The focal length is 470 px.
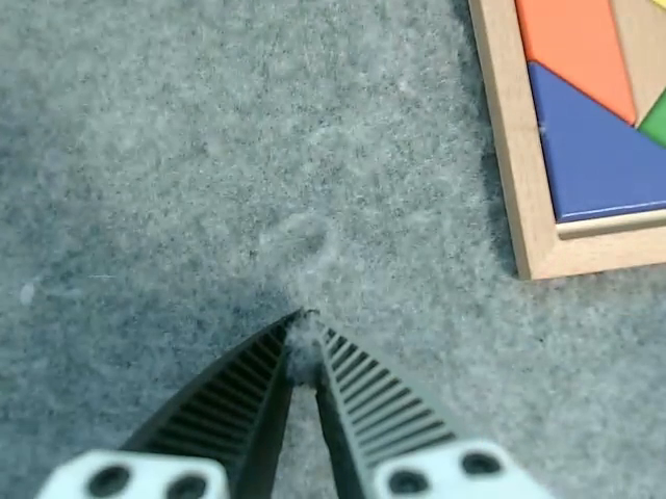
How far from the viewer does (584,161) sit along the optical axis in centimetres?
13.0

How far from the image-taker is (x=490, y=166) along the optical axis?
13.8 centimetres

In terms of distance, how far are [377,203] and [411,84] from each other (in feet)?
0.124

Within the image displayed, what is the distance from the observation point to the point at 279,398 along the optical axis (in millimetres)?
103

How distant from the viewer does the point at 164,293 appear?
0.139m

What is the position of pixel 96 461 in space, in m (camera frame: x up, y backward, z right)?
(-0.032, -0.072, -0.036)

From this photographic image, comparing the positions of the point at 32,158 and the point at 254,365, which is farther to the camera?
the point at 32,158

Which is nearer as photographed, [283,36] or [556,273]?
[556,273]

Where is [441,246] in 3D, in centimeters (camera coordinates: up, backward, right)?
(0.1, -13.5, 3.2)

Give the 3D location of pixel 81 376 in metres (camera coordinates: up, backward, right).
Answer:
(-0.037, -0.137, -0.073)

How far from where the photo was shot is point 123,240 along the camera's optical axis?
0.142m

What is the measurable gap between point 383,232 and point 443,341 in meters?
0.035

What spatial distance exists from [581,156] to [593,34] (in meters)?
0.035

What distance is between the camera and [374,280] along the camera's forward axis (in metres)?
0.135

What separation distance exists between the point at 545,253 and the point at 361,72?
75 millimetres

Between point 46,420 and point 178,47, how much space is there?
0.389 feet

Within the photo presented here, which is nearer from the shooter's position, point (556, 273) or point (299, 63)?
point (556, 273)

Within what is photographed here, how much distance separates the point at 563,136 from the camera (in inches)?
5.16

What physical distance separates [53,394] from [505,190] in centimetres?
14.4

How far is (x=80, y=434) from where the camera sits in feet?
0.444

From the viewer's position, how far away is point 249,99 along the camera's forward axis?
144mm
